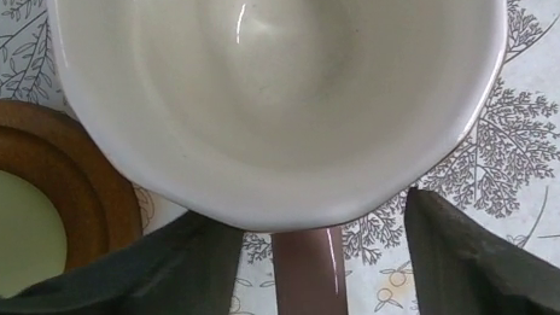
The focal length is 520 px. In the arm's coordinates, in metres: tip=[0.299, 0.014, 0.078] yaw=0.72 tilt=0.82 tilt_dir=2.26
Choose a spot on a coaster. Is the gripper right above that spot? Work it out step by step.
Coaster: pixel (11, 136)
Where the gripper would land: (322, 173)
Error right in the image: about -0.121 m
Error up in the image: about 0.015 m
Image right, in the arm's axes = (cos(yaw), sin(yaw)) = (cos(0.72), sin(0.72)) = (0.752, 0.659)
Image up, in the arm's axes = (-sin(yaw), cos(yaw)) = (-0.659, 0.752)
Move = error right * image right + error up * image up = -0.121 * (0.752, 0.659) + 0.015 * (-0.659, 0.752) = (-0.101, -0.068) m
Target = tip + move = (0.299, 0.014) + (-0.101, -0.068) = (0.198, -0.054) m
Distance to move = sqrt((-0.101)^2 + (-0.068)^2) = 0.122 m
Lined up (within 0.02 m)? 0.122 >= 0.02, so no
